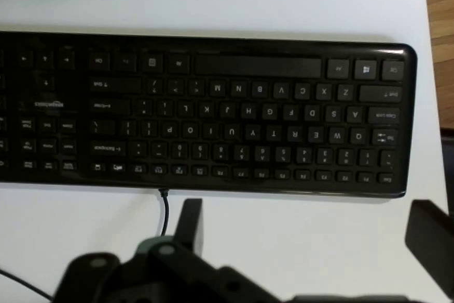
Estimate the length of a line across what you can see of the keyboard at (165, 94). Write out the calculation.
True span: about 13.6 cm
Edges: (162, 187), (167, 37)
Span in pixels = sqrt((167 - 162)^2 + (187 - 37)^2) = 150 px
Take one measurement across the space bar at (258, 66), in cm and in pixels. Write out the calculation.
True span: about 11.0 cm
Edges: (195, 64), (320, 68)
Span in pixels = sqrt((320 - 195)^2 + (68 - 64)^2) = 125 px
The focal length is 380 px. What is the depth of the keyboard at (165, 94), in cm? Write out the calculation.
Distance = focal length * true span / span in pixels = 380 * 13.6 / 150 = 34.5 cm
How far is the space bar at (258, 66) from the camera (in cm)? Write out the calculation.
Distance = focal length * true span / span in pixels = 380 * 11.0 / 125 = 33.4 cm
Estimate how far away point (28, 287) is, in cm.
40.4
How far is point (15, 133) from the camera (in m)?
0.355
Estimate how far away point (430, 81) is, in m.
0.352
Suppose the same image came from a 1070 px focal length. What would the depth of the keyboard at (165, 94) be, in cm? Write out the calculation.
Distance = focal length * true span / span in pixels = 1070 * 13.6 / 150 = 97.0 cm
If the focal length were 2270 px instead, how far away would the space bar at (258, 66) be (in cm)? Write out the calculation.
Distance = focal length * true span / span in pixels = 2270 * 11.0 / 125 = 199.8 cm
